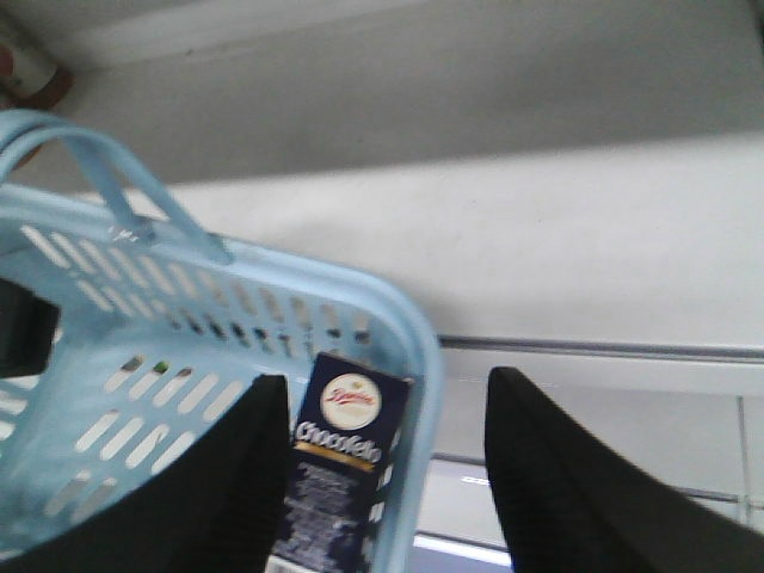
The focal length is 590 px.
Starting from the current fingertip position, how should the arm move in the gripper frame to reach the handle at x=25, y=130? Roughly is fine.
146 mm to the left; 35 mm up; 149 mm forward
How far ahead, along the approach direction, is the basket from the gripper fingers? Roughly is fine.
about 235 mm
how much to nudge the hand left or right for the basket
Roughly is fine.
126 mm to the left
